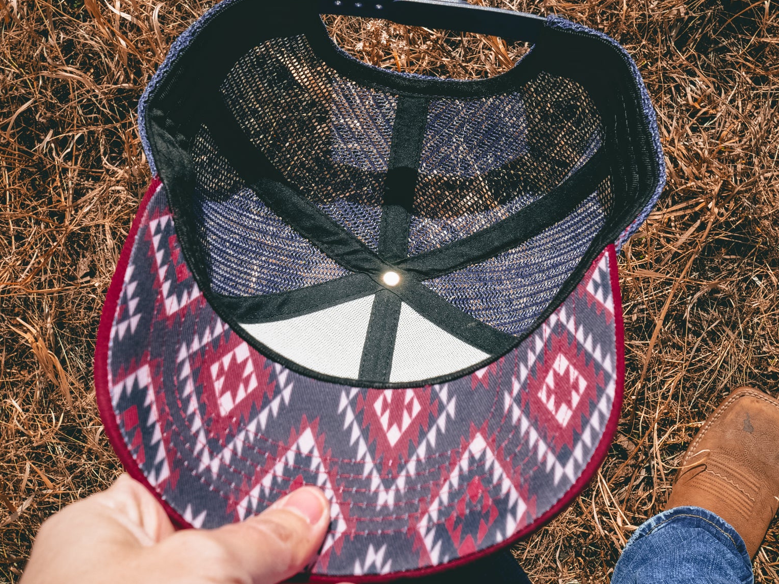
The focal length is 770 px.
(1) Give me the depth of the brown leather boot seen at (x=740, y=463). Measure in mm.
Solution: 688mm
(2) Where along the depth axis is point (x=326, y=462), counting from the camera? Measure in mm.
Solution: 568mm
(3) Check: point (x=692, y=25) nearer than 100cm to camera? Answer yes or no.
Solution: Yes
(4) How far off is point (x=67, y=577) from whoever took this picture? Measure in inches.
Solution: 16.3in
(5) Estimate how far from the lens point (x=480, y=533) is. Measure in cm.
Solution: 50.9cm
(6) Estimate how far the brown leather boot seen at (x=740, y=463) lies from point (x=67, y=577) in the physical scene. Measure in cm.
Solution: 55.0cm
